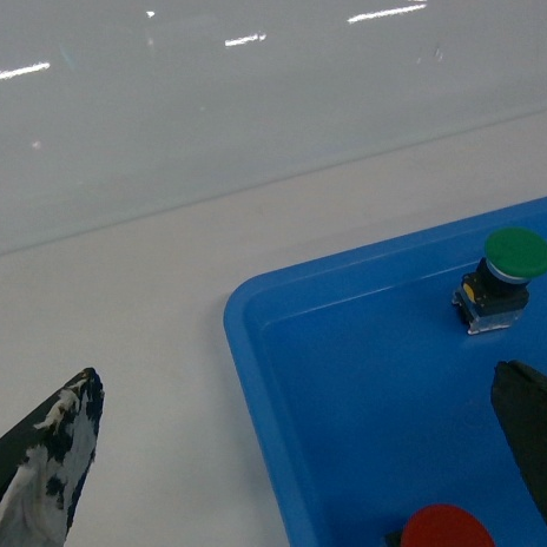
If you convert top-origin pixel y to y-up coordinates using y' = height - y, which has the larger y', the green button at <516, 251> or the red button at <441, 524>?
the green button

Scanning the photo from top to bottom, do you reach the red button at <441, 524> after the green button at <516, 251>?
yes

Which side of the gripper, left or right, faces toward the red button at <441, 524> in the camera image?
right

